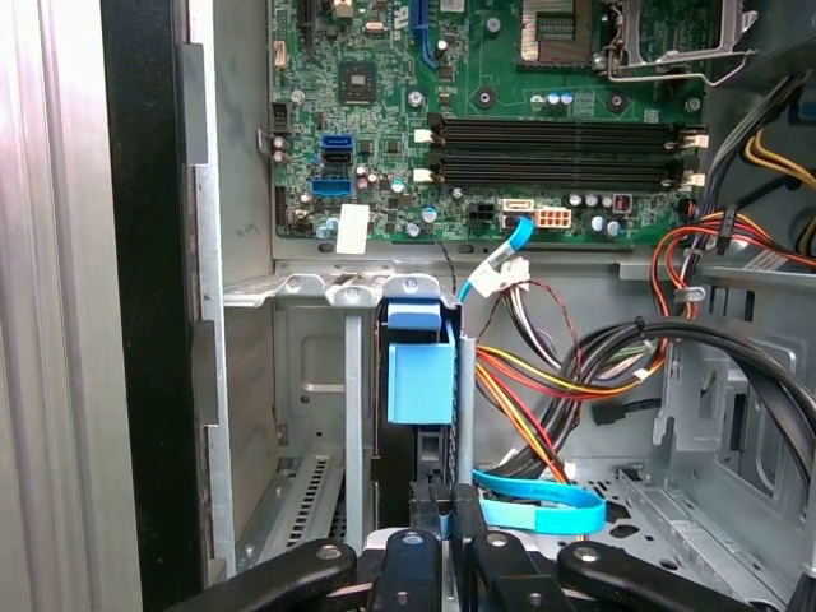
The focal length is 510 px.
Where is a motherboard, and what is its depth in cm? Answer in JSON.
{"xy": [460, 117], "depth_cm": 28.0}
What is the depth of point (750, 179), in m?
0.30
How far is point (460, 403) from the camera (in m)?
0.17
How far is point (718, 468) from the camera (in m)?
0.27
